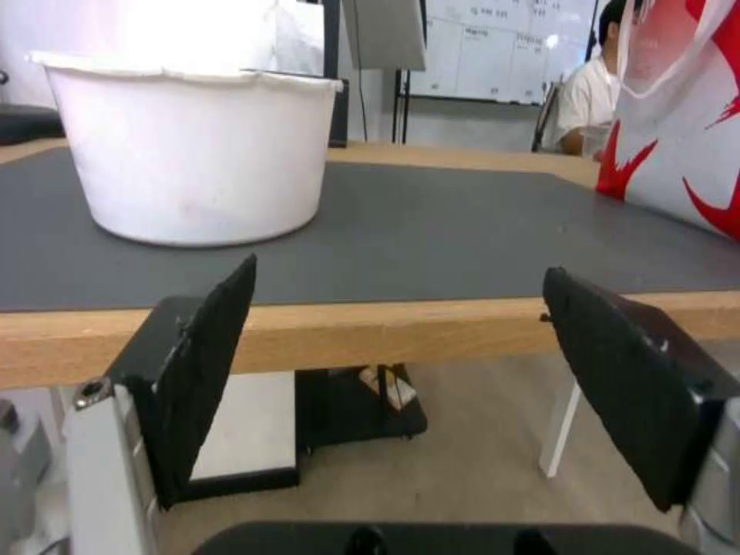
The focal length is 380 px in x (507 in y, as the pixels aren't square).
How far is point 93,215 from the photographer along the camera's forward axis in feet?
1.00

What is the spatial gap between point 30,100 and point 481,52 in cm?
284.8

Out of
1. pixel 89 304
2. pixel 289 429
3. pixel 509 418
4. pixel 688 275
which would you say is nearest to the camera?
pixel 89 304

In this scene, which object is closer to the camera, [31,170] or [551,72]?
[31,170]

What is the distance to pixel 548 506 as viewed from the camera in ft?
3.76

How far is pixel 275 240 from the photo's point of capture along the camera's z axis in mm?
320

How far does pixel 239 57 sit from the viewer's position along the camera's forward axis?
76.7 cm

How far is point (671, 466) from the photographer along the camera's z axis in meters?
0.08

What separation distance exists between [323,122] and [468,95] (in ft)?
9.53

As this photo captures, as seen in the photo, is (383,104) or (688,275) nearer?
(688,275)

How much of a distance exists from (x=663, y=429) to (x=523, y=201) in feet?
1.50

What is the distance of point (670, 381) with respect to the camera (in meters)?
0.08

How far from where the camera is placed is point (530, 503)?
1.15 meters

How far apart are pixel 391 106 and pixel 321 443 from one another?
2332 millimetres

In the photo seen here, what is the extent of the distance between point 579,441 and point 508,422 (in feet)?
0.85

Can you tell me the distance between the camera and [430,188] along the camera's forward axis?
20.19 inches

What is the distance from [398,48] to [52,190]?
1.74 metres

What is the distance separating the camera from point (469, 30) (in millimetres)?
2816

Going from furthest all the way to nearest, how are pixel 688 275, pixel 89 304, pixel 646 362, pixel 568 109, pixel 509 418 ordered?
pixel 568 109 > pixel 509 418 > pixel 688 275 > pixel 89 304 > pixel 646 362

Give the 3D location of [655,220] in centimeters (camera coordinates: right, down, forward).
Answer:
(36.9, -5.6, 47.8)

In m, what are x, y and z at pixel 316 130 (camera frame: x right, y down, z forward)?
(-0.043, -0.091, 0.309)

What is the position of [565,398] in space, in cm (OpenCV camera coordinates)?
(63.3, 29.2, 119.8)

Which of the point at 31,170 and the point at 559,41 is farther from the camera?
the point at 559,41
